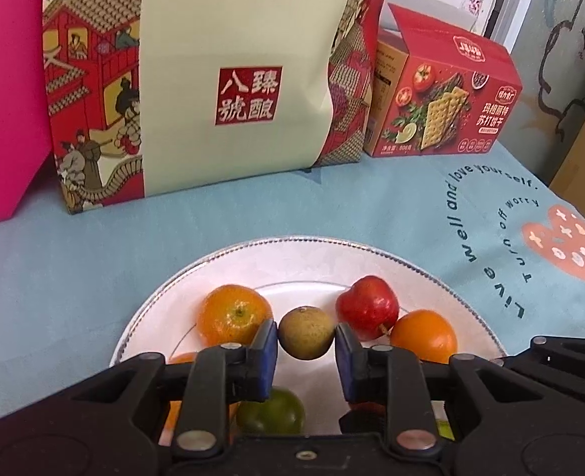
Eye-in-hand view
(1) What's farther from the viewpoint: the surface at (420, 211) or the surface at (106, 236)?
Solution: My answer is the surface at (420, 211).
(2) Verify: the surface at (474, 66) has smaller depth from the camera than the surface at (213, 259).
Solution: No.
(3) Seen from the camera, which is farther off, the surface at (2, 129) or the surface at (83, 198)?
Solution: That's the surface at (83, 198).
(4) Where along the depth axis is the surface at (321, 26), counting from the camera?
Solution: Around 21.7 cm.
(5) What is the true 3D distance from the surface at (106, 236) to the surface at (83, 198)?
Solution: Around 3.5 cm.
